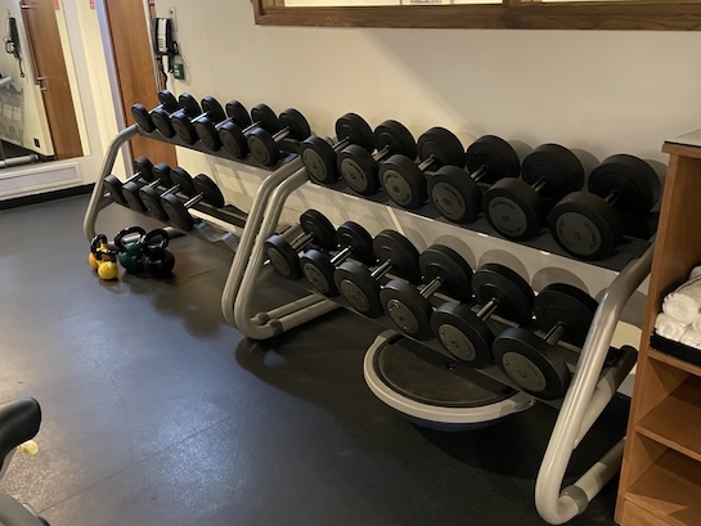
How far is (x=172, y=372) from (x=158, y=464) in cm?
53

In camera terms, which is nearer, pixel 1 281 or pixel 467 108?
pixel 467 108

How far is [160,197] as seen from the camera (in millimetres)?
2929

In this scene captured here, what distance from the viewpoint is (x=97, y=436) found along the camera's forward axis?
6.74 feet

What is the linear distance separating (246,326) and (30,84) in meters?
3.06

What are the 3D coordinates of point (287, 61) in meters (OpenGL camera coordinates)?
(-0.27, 0.87, -2.74)

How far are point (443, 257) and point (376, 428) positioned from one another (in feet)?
1.94

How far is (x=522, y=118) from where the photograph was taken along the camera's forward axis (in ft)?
6.38

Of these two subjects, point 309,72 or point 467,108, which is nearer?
point 467,108

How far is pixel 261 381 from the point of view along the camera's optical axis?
2312mm

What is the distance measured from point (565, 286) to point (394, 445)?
0.71m

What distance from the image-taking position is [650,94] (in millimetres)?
1646

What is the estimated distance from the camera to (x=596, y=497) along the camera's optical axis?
5.58 feet

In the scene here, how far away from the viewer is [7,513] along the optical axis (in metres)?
1.52

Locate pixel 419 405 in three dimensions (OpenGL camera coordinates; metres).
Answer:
(0.20, -0.42, -1.83)

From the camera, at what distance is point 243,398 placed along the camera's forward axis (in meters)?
2.22

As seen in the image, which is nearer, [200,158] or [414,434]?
[414,434]

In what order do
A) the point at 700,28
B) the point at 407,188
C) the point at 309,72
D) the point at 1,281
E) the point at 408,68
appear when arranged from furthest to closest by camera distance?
the point at 1,281
the point at 309,72
the point at 408,68
the point at 407,188
the point at 700,28

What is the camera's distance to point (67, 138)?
4655 millimetres

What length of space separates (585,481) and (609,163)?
0.83 m

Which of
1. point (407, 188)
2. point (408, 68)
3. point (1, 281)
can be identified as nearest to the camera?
point (407, 188)

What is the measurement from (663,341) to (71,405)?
1.89 m

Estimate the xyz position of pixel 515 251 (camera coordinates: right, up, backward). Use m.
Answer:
(0.56, 0.04, -2.14)
